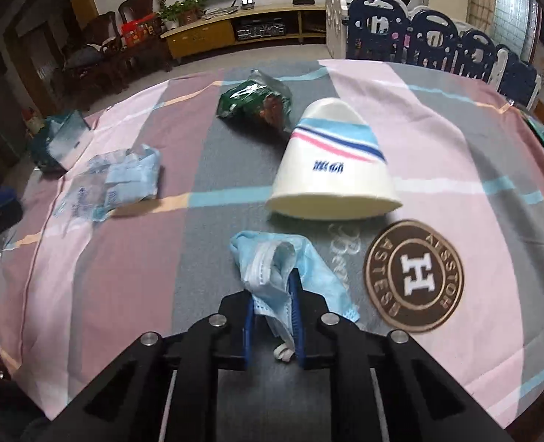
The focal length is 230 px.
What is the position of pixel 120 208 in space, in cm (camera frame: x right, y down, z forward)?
(-15.4, -1.2, 19.4)

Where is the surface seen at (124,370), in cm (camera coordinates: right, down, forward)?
(-4.7, 4.8, 4.9)

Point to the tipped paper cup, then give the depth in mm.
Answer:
(333,171), 137 mm

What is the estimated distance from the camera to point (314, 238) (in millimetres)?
155

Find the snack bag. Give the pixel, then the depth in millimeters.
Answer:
(254,103), 193 millimeters

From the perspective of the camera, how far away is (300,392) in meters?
0.104

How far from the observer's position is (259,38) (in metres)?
1.546

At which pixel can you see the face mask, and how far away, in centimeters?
(278, 271), 10.7 centimeters

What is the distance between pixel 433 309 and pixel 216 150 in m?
0.230

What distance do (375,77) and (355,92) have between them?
7.9cm

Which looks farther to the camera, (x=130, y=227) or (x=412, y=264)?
(x=130, y=227)

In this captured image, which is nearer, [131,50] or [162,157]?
[162,157]

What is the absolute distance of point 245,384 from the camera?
11.0 cm

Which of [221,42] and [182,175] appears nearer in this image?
[182,175]

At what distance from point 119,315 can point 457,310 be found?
25.3 centimetres

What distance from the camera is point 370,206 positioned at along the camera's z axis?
5.42 inches

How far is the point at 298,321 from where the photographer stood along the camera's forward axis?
0.257 feet

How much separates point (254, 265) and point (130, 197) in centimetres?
14.1

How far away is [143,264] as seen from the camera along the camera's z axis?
0.160 m

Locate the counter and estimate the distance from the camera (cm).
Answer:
(444, 134), 18.3 cm

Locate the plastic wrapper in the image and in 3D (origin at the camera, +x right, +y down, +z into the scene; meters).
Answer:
[111,182], at (-0.150, -0.035, 0.172)

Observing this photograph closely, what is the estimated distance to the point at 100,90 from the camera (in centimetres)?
190.3
